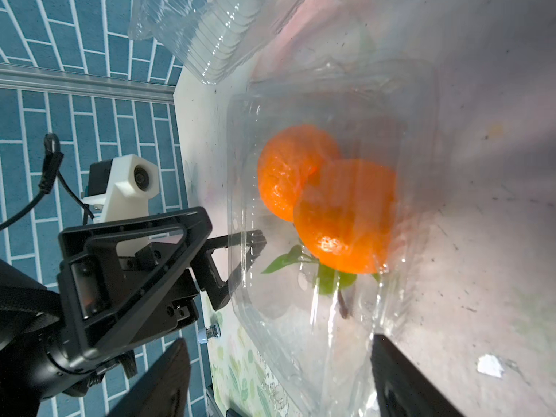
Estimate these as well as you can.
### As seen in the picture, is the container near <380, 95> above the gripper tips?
Yes.

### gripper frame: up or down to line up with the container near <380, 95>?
Up.

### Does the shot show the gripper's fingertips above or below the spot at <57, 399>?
Above.

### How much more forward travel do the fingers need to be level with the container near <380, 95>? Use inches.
Approx. 4 inches.

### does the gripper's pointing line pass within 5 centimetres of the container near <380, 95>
No

